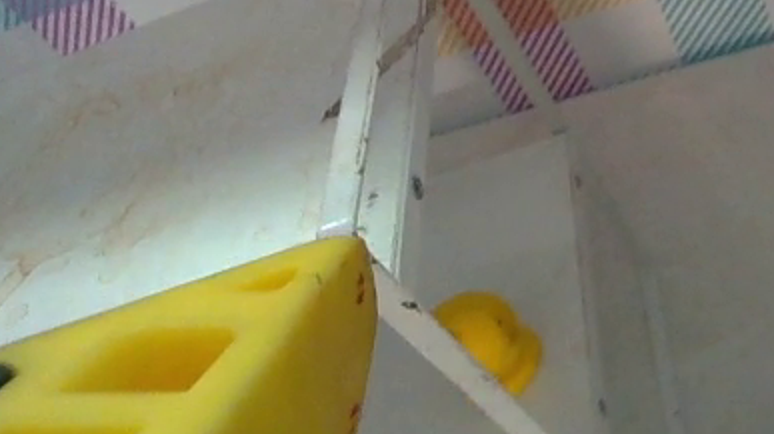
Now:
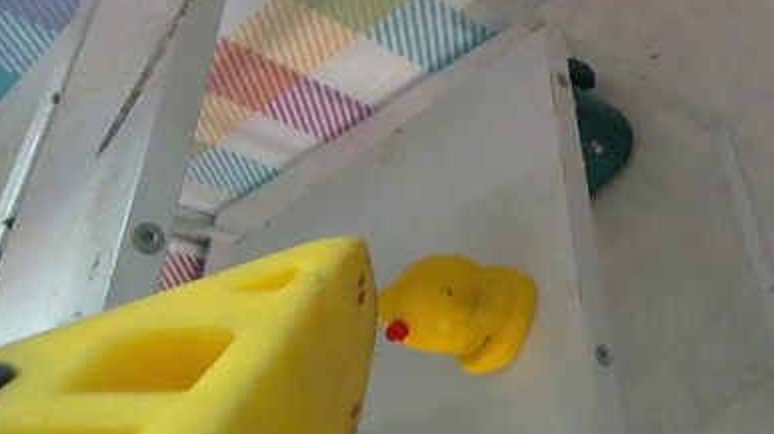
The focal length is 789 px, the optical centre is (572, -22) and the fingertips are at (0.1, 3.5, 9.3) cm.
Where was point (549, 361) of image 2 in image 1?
[553, 402]
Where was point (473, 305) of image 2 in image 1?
[511, 338]
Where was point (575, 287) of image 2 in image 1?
[581, 348]
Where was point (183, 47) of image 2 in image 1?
[421, 58]
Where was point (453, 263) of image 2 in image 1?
[496, 302]
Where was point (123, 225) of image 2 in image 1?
[405, 172]
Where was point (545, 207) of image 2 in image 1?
[557, 279]
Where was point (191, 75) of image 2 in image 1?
[426, 81]
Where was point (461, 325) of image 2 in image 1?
[500, 352]
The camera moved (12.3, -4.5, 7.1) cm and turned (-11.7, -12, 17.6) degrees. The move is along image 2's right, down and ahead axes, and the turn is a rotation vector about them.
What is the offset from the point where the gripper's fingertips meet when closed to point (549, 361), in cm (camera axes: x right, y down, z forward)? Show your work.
Match in image 1: (553, 402)
Lens distortion: small
Without the rotation = (553, 402) rotated by (11.7, 12, -17.6) degrees = (813, 186)
Parallax in x = 813 - 549 = 264 px
Pixels from centre = 813 - 572 = 241 px
Depth = (focal length * move right - pixels from centre * move ahead) / parallax = (789 * 12.3 - 241 * 7.1) / 264 = (9704.7 - 1711.1) / 264 = 7993.6 / 264 = 30.3 cm
Right of the camera = (x - centre x) * depth / focal length = (549 - 572) * 30.3 / 789 = -0.9 cm
Down from the camera = (y - centre y) * depth / focal length = (361 - (-22)) * 30.3 / 789 = 14.7 cm
From the fingertips = (right, down, depth) - fingertips = (-0.9, 14.7, 30.3) - (0.1, 3.5, 9.3) = (-1.0, 11.2, 21.0) cm
Between the fingers? no
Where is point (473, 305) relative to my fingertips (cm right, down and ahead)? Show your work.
Match in image 1: (511, 338)
Lens distortion: small
Without the rotation = (511, 338) rotated by (11.7, 12, -17.6) degrees = (756, 141)
Parallax in x = 756 - 473 = 283 px
Pixels from centre = 756 - 572 = 184 px
Depth = (focal length * move right - pixels from centre * move ahead) / parallax = (789 * 12.3 - 184 * 7.1) / 283 = (9704.7 - 1306.4) / 283 = 8398.3 / 283 = 29.7 cm
Right of the camera = (x - centre x) * depth / focal length = (473 - 572) * 29.7 / 789 = -3.7 cm
Down from the camera = (y - centre y) * depth / focal length = (305 - (-22)) * 29.7 / 789 = 12.3 cm
From the fingertips = (right, down, depth) - fingertips = (-3.7, 12.3, 29.7) - (0.1, 3.5, 9.3) = (-3.8, 8.8, 20.4) cm
Between the fingers? no
